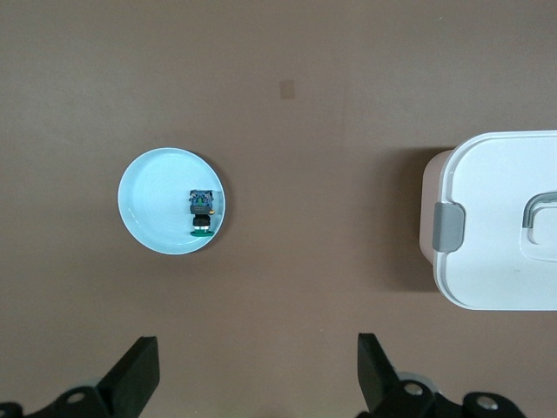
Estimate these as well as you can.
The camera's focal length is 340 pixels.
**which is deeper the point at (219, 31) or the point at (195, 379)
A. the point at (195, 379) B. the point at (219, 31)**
A.

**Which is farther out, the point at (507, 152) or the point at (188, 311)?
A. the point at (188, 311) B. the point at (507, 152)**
A.

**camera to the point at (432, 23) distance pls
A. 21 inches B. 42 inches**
A.

